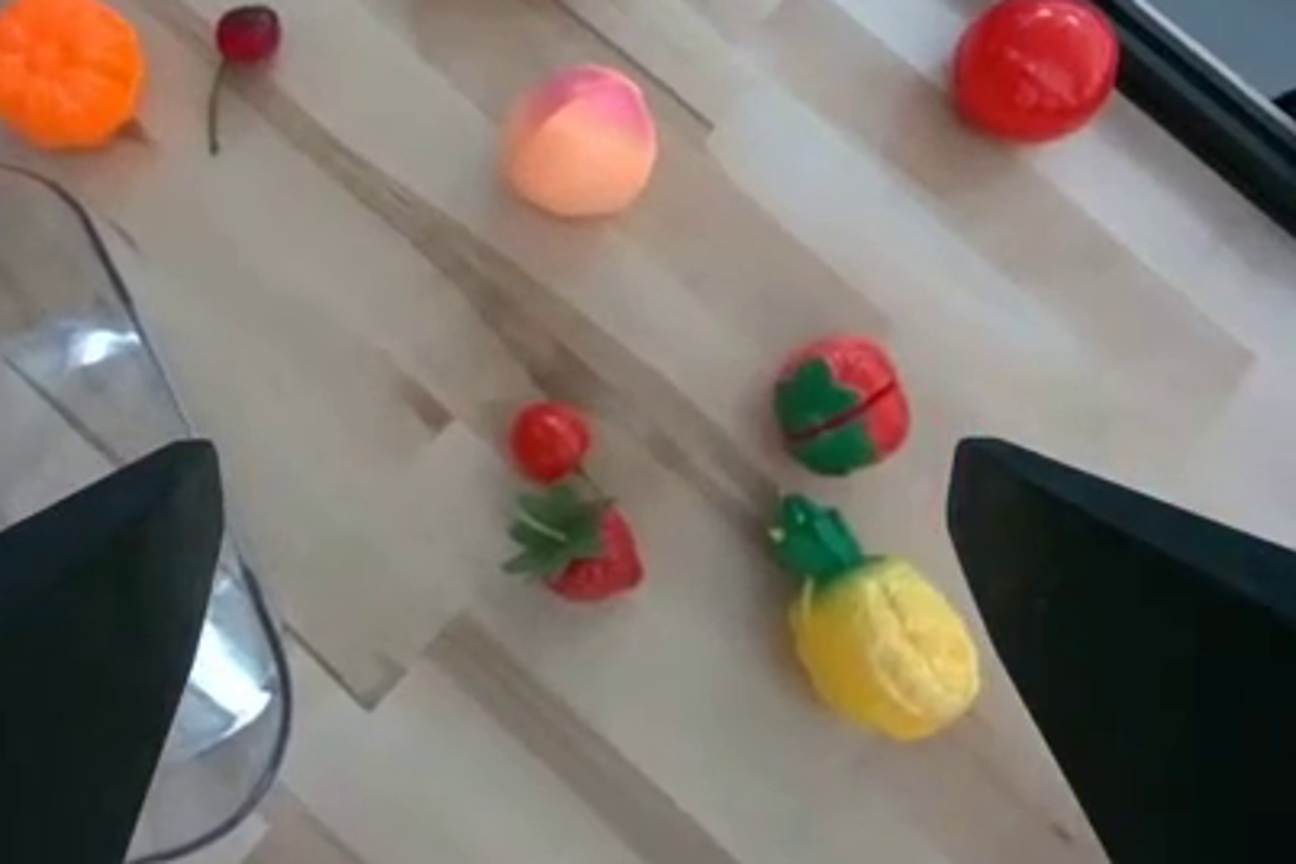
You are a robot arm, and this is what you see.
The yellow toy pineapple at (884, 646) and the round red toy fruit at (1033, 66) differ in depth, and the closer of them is the yellow toy pineapple.
